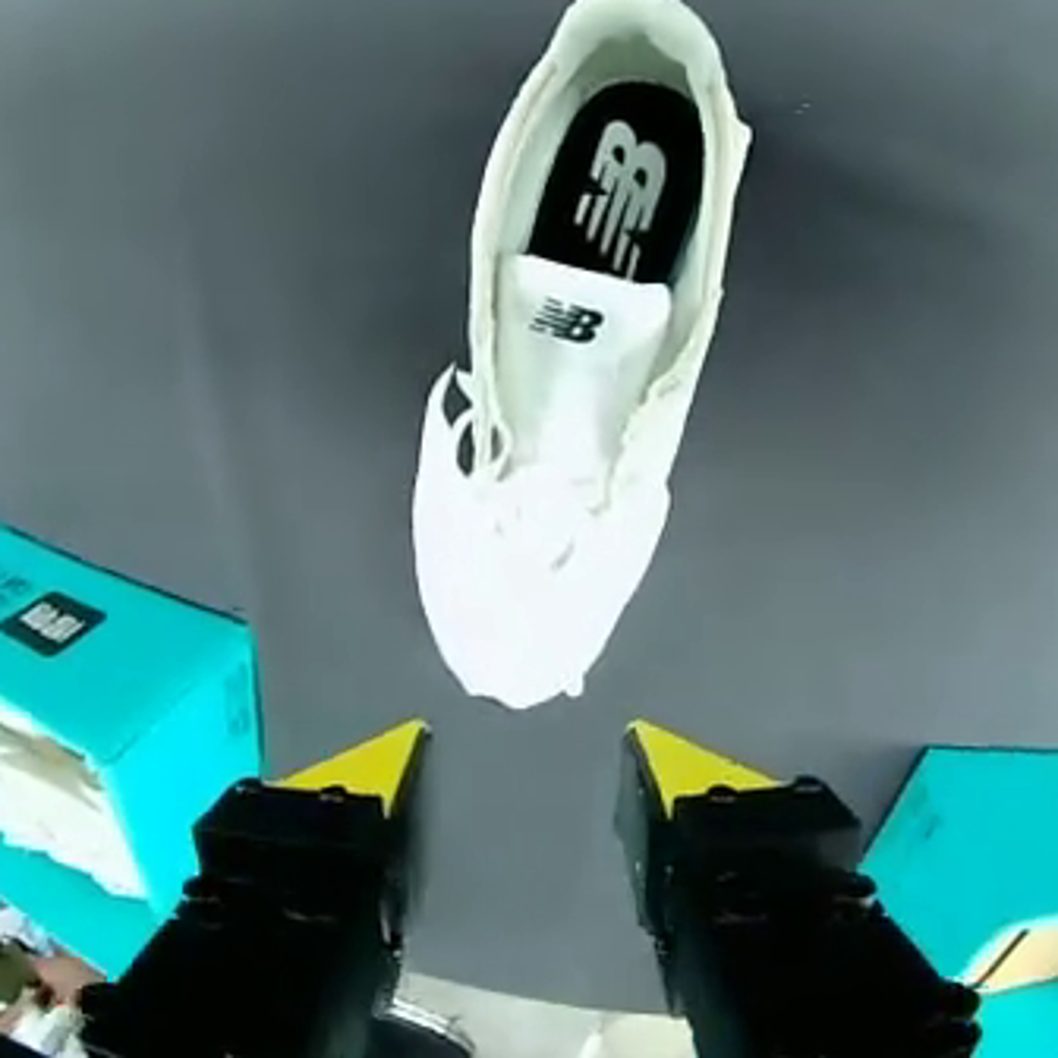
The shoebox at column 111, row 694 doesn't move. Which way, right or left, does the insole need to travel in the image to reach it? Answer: Left
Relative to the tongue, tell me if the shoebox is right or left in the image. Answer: Left
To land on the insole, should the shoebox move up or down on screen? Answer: Up
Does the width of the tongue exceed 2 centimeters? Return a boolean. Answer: True
